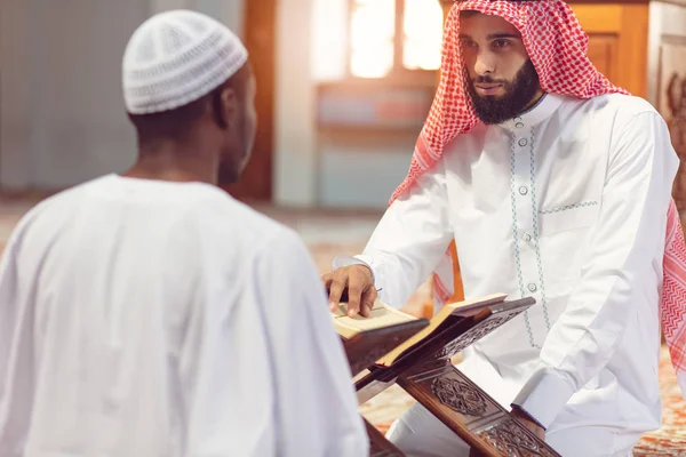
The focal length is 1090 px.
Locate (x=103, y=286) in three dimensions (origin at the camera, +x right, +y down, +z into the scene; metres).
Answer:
(-0.35, 0.08, 1.58)

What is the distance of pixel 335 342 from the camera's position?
1.61 metres

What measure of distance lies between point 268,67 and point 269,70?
0.03m

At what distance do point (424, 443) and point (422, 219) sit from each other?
0.65 m

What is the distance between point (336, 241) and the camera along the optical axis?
9.95 metres

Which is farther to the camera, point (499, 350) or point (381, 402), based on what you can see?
point (381, 402)

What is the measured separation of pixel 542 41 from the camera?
284 centimetres

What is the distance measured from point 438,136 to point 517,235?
0.36m

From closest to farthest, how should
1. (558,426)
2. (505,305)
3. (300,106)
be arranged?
(505,305), (558,426), (300,106)

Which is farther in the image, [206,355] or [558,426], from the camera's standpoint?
[558,426]

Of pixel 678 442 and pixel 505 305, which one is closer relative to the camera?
pixel 505 305

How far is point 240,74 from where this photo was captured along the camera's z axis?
1.67 meters

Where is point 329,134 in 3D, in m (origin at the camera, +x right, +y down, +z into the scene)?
(-0.16, -1.16, 13.45)

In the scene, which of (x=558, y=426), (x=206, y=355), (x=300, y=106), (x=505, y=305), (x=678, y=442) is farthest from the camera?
(x=300, y=106)

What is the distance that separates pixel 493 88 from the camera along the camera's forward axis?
2.83 meters

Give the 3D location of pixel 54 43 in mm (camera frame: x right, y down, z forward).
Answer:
(-3891, -2488, 14711)

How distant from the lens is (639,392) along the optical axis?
2.83 meters

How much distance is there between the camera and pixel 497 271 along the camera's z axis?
9.63 ft

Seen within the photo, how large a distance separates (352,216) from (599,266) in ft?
33.1

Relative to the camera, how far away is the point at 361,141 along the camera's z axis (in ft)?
43.8

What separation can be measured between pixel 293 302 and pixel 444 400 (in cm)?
88

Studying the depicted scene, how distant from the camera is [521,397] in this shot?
246cm

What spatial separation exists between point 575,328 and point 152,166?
1.24 meters
